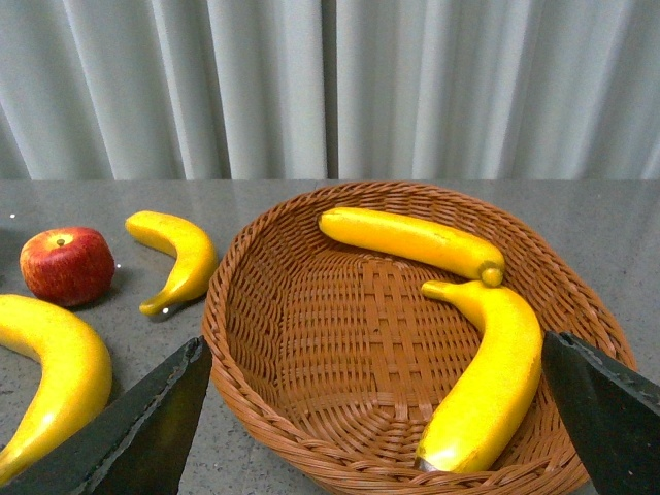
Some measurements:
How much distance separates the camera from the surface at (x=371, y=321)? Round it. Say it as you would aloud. Thirty-three centimetres.
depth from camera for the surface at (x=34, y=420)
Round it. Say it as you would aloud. Twenty-two centimetres.
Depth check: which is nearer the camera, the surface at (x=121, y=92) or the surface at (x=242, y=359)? The surface at (x=242, y=359).
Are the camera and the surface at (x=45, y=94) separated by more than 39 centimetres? Yes.
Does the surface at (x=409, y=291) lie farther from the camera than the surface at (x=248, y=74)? No.
